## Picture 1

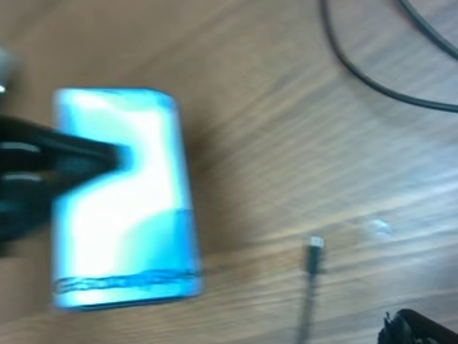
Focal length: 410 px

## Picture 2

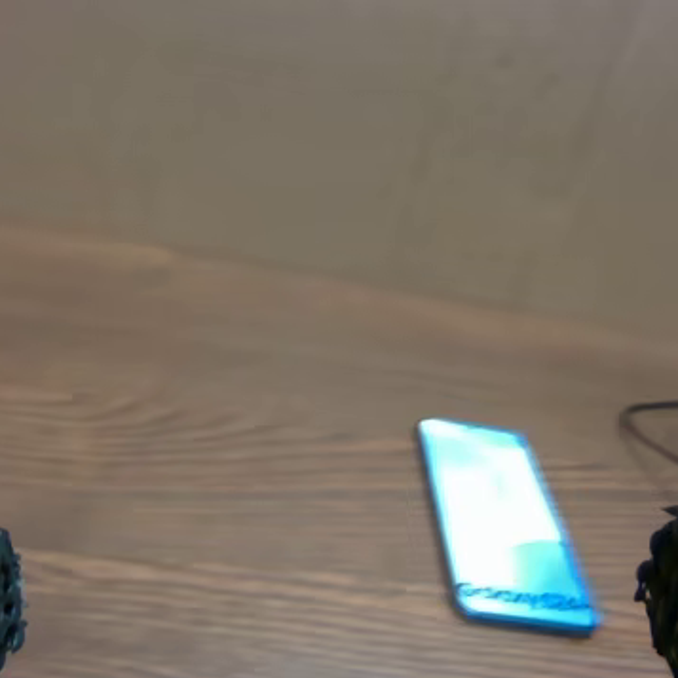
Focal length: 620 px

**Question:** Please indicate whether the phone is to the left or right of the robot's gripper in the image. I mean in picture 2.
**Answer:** Right.

